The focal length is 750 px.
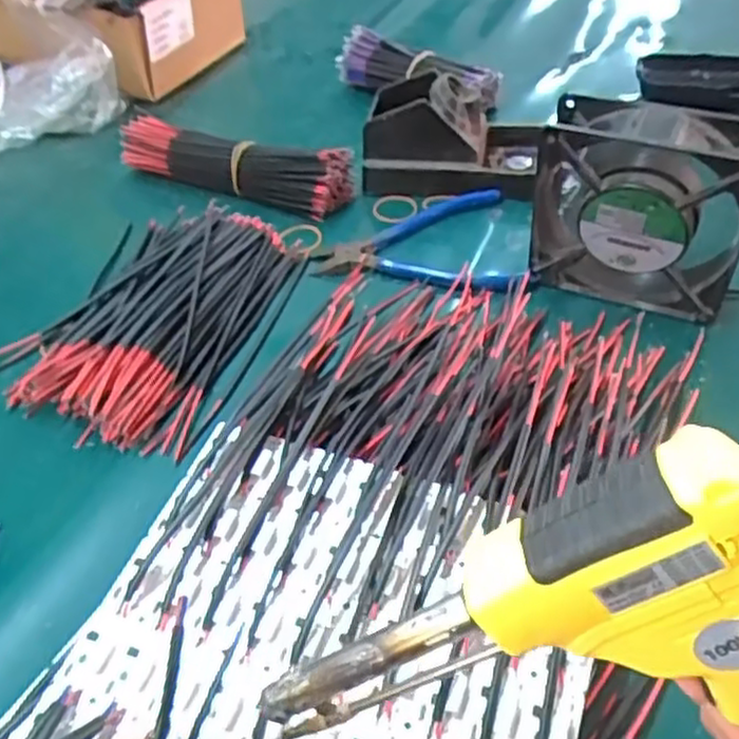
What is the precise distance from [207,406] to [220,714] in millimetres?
201

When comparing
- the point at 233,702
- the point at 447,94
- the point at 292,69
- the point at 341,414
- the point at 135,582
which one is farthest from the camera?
the point at 292,69

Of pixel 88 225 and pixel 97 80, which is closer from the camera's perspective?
pixel 88 225

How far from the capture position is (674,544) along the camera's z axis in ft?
0.600

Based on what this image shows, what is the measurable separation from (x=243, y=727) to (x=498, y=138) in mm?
486

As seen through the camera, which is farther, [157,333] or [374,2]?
[374,2]

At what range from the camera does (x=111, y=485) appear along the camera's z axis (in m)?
0.413

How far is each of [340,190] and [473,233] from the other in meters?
0.110

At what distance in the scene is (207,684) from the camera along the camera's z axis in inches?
11.47

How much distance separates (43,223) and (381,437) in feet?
1.269

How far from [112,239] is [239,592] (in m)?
0.366

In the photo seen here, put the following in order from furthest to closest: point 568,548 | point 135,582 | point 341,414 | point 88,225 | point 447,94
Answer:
point 88,225, point 447,94, point 341,414, point 135,582, point 568,548

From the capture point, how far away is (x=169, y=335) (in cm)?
46.5

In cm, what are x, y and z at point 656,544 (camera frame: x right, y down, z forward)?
(7.1, 4.3, 18.4)

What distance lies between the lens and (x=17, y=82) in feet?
2.175

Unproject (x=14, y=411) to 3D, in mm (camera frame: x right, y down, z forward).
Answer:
(-217, 26, 457)

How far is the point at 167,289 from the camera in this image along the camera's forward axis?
0.490 metres

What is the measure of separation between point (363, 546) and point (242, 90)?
558mm

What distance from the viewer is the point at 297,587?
12.37 inches

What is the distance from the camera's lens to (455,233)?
55.0 centimetres

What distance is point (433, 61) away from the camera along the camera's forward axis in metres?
0.675

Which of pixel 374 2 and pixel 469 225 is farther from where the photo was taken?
pixel 374 2

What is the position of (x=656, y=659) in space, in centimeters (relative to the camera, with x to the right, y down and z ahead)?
(7.9, 8.0, 20.6)
